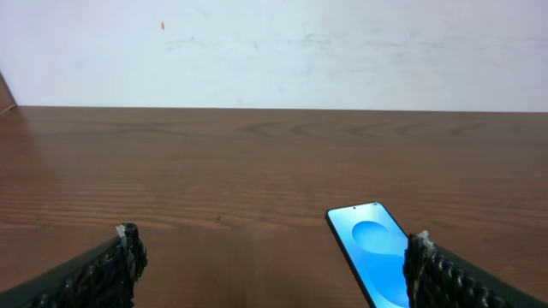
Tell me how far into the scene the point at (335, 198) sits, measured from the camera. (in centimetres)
36.8 centimetres

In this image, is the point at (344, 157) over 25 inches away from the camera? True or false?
False

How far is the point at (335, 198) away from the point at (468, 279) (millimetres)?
302 millimetres

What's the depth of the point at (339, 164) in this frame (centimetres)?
43.5 centimetres

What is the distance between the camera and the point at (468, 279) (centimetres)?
6.9 centimetres

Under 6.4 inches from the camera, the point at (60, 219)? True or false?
False

